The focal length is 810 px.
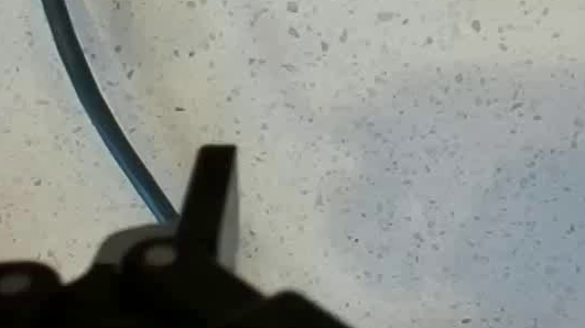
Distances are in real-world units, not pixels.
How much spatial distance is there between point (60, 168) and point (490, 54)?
0.192 m

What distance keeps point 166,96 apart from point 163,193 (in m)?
0.042

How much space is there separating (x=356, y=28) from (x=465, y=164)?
0.075 m

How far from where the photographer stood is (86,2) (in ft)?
1.085

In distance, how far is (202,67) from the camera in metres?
0.337

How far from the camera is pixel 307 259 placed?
366 millimetres

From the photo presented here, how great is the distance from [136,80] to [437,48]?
0.417 ft

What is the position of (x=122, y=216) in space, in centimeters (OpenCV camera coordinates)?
(-7.6, 2.3, 36.5)

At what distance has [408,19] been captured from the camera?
0.323 meters

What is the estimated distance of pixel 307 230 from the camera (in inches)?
14.21

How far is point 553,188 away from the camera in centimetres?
34.5

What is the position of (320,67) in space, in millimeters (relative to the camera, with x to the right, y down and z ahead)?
(11, -40, 333)

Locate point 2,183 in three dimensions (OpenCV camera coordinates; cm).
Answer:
(-12.9, 0.8, 36.3)

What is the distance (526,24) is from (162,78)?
0.151 m

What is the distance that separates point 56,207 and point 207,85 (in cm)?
9.1

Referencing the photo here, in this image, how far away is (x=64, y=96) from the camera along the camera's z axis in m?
0.346

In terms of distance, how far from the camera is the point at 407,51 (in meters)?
0.328

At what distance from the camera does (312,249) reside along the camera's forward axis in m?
0.364
